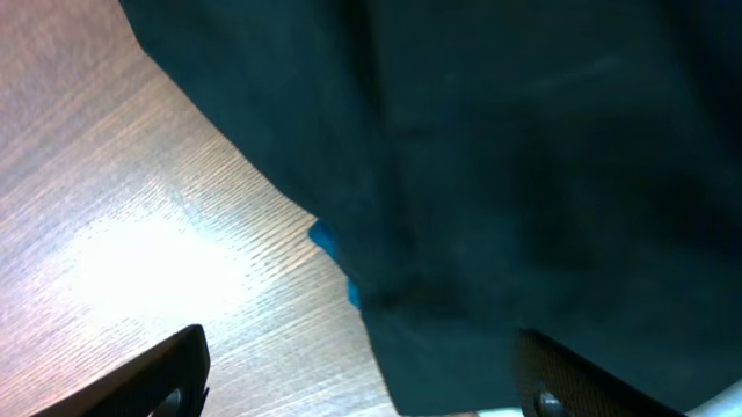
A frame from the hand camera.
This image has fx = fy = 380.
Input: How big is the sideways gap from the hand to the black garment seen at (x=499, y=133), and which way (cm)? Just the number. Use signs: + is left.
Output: -3.5
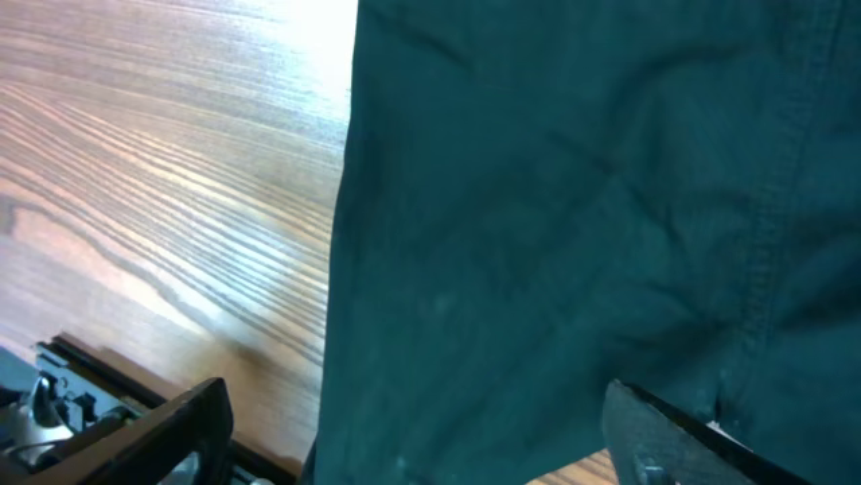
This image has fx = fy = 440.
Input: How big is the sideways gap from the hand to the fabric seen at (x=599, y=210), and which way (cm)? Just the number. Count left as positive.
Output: -8.3
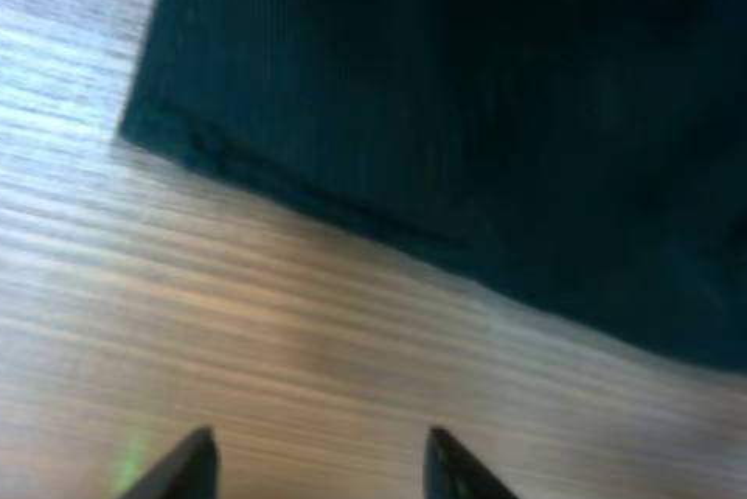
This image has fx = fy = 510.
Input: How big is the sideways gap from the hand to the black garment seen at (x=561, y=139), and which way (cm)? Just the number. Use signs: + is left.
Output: -3.9
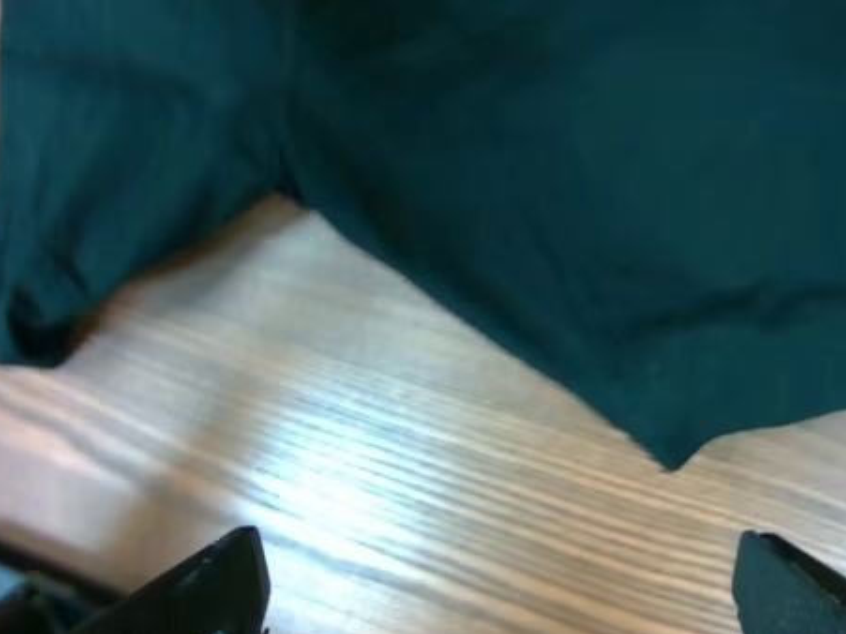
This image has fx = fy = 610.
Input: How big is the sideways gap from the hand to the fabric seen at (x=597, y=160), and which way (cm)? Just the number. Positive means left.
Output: -4.1
